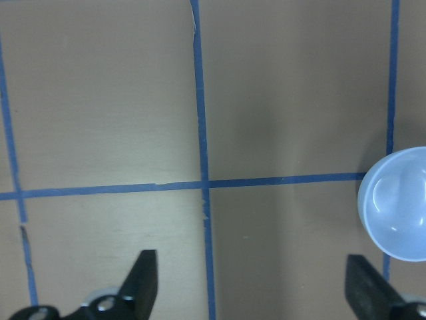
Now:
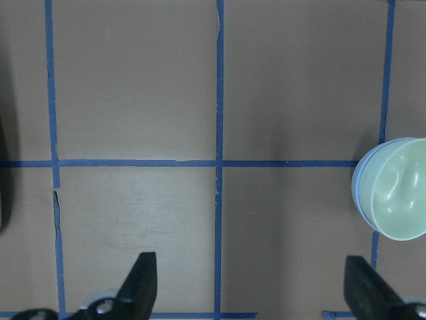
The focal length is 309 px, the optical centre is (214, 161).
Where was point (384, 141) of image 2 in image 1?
[392, 150]
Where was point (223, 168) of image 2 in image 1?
[211, 189]
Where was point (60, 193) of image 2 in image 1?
[28, 227]
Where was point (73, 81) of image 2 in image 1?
[31, 101]
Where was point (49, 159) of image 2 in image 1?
[11, 190]
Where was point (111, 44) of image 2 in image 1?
[71, 55]
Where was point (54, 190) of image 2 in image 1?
[21, 225]
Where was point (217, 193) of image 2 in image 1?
[206, 217]
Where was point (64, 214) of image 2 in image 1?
[35, 251]
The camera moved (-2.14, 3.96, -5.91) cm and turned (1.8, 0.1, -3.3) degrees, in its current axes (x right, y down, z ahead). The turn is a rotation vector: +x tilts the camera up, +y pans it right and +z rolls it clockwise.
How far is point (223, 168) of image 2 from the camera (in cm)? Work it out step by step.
In image 1: (211, 189)
Lens distortion: small
Without the rotation = (211, 189) rotated by (-1.8, -0.1, 3.3) degrees = (209, 199)
Parallax in y = 199 − 168 = 31 px
Pixels from centre = 199 − 161 = 38 px
Depth = (focal length × move down − pixels from centre × move ahead) / parallax = (309 × 3.96 − 38 × (-5.91)) / 31 = (1223.64 − (-224.58)) / 31 = 1448.22 / 31 = 46.7 cm
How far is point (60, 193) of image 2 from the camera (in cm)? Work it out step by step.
In image 1: (28, 227)
Lens distortion: small
Without the rotation = (28, 227) rotated by (-1.8, -0.1, 3.3) degrees = (22, 226)
Parallax in x = 22 − 60 = -38 px
Pixels from centre = 22 − 214 = -192 px
Depth = (focal length × move right − pixels from centre × move ahead) / parallax = (309 × (-2.14) − (-192) × (-5.91)) / (-38) = (-661.26 − 1134.72) / (-38) = -1795.98 / (-38) = 47.3 cm
